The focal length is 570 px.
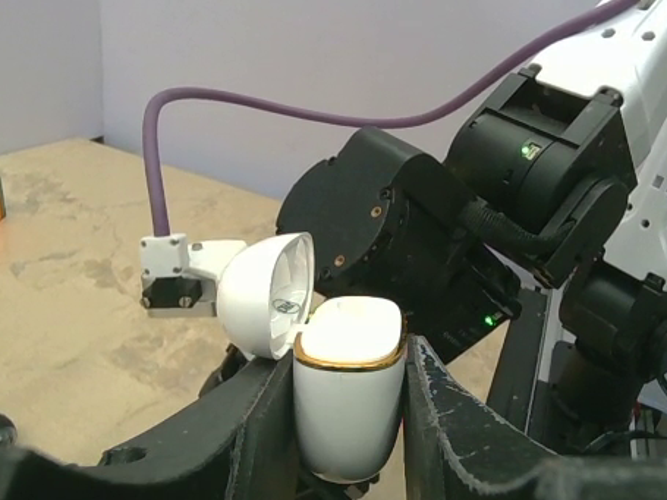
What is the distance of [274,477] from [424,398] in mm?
29

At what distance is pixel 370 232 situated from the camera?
20.2 centimetres

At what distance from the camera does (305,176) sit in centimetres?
23.5

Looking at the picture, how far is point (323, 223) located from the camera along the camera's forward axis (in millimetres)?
218

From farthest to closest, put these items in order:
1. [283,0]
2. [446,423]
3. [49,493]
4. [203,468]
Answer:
[283,0]
[446,423]
[203,468]
[49,493]

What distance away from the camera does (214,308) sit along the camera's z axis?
28.5cm

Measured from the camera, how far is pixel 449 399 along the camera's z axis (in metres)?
0.099

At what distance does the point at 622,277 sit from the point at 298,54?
0.537 meters

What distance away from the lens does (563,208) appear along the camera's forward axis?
9.25 inches

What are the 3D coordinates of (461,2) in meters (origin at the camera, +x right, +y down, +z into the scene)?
(0.150, -0.292, 0.665)

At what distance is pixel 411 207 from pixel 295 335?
0.348 ft

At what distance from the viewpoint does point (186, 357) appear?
1.591 ft

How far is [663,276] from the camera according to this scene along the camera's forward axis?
0.375m

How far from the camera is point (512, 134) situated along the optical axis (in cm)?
25.5

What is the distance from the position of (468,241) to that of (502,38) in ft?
1.660

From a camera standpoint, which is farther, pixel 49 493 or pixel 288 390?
pixel 288 390

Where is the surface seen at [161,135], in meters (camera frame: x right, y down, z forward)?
(-0.266, -0.178, 0.919)

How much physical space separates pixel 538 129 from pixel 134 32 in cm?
78.2

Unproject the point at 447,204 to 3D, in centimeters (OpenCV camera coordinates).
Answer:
(4.6, -1.8, 22.5)

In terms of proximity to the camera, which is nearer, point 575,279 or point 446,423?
point 446,423

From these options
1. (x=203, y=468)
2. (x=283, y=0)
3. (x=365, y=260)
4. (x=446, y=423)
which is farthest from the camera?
(x=283, y=0)

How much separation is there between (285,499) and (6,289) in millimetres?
511
